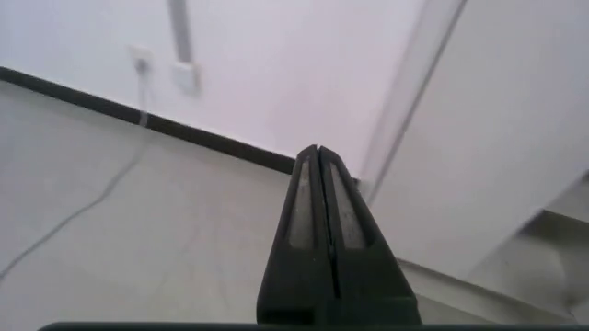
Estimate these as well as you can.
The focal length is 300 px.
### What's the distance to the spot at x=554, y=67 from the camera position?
294 millimetres.

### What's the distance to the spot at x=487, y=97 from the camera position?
325 millimetres.

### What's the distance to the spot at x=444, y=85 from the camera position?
327 millimetres.

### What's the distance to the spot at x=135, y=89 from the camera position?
728 millimetres.

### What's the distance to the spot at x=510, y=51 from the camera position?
294 millimetres.

